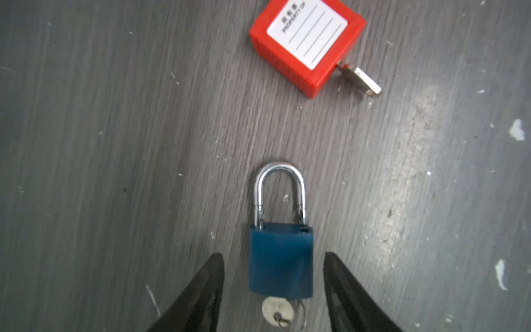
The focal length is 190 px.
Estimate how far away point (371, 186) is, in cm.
11.0
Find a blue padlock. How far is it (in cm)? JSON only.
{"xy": [281, 243], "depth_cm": 10.2}
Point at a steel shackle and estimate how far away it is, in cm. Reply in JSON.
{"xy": [279, 165], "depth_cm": 11.1}
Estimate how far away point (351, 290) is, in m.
0.068
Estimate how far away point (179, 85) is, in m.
0.121
